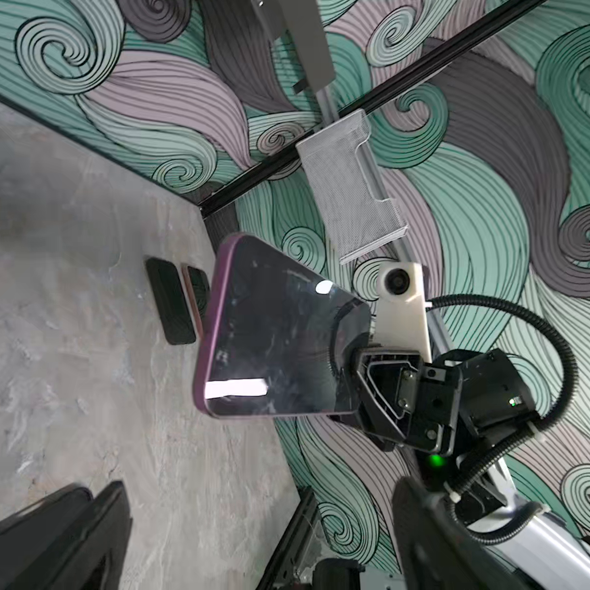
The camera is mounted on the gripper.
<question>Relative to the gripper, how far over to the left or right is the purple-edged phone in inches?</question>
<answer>right: 0.6</answer>
